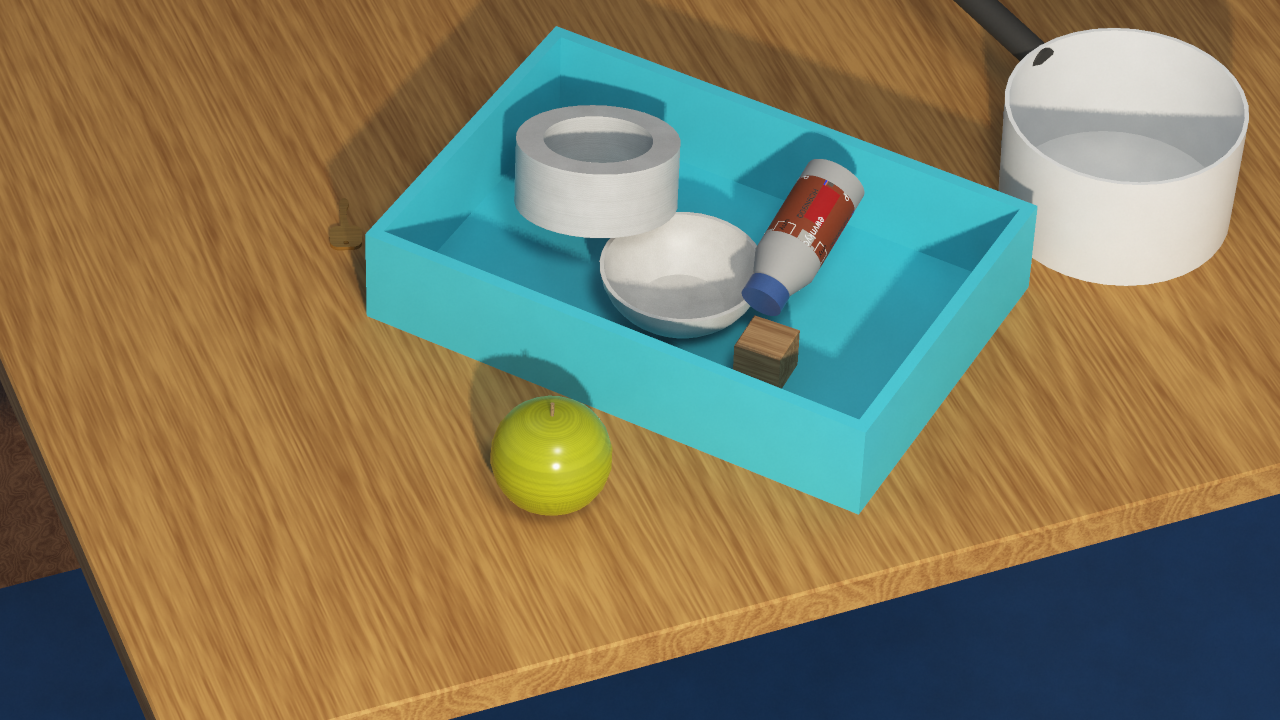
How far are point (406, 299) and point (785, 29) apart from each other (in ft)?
1.42

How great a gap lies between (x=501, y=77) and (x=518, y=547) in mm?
480

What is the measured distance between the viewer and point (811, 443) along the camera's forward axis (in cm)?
306.9

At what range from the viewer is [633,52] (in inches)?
135.14

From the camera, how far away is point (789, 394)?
3061 mm

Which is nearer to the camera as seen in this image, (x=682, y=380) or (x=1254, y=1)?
(x=682, y=380)

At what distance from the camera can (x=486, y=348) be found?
124.97 inches

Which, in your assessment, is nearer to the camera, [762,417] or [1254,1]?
[762,417]

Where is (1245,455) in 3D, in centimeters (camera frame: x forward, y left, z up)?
(313.9, -40.6, -6.4)

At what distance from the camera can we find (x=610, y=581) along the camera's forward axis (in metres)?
3.04

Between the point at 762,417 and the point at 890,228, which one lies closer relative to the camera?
the point at 762,417

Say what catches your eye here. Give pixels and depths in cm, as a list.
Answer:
- bottle (802, 234): 316.3 cm

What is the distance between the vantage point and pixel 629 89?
3.32 m

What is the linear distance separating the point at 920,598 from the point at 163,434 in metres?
1.33

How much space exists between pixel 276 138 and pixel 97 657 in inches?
39.55

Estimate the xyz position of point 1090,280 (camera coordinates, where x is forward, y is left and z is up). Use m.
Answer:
(3.261, -0.314, 0.055)

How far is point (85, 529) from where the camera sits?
305.9cm

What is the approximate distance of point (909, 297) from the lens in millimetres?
3241
